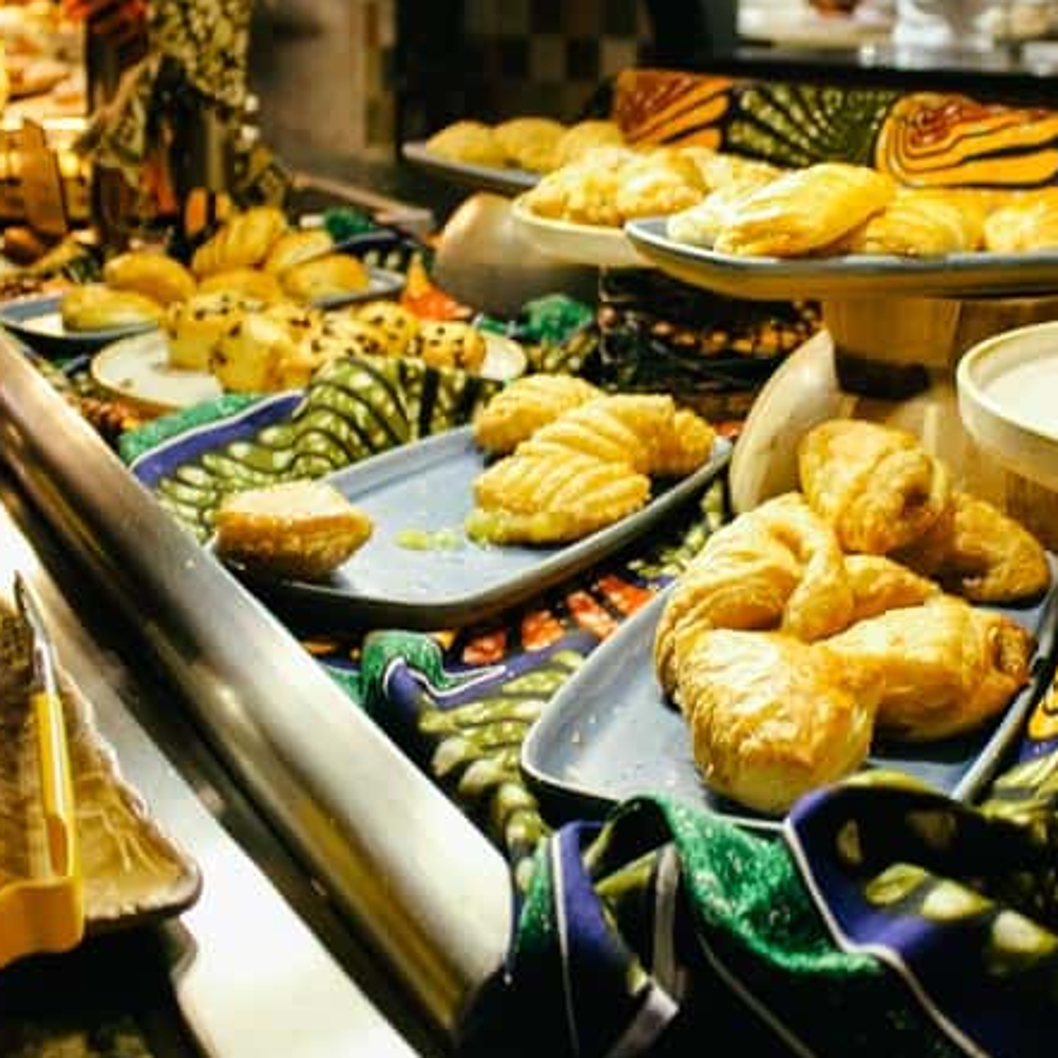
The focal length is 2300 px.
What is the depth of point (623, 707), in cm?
109.2
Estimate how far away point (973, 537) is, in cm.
121.9
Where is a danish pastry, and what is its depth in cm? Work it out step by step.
Location: (771, 716)
Endpoints: (680, 676), (865, 759)
Span in the image = √((865 - 680)² + (759 - 676)²) = 203 px
Actual span ≈ 8.7 cm
Depth = focal length · actual span / span in the image = 2300 · 8.7 / 203 = 98.6 cm
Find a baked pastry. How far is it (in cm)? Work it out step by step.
Location: (937, 666)
Endpoints: (822, 645), (1032, 664)
Span in the image = √((1032 - 822)² + (664 - 645)²) = 211 px
Actual span ≈ 9.7 cm
Depth = focal length · actual span / span in the image = 2300 · 9.7 / 211 = 105.7 cm
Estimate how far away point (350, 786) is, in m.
0.958
